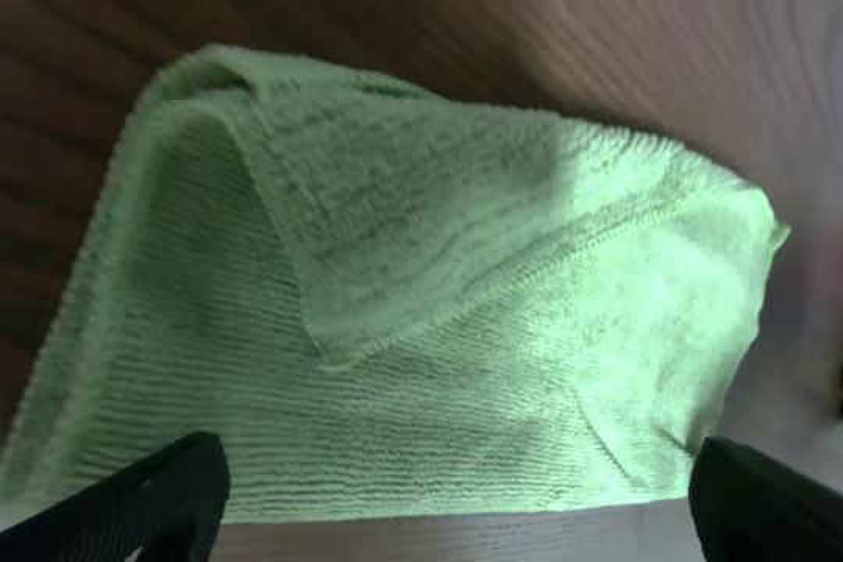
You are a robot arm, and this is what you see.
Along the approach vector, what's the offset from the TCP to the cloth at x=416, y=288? approx. 0.037 metres
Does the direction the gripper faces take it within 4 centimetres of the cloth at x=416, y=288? yep
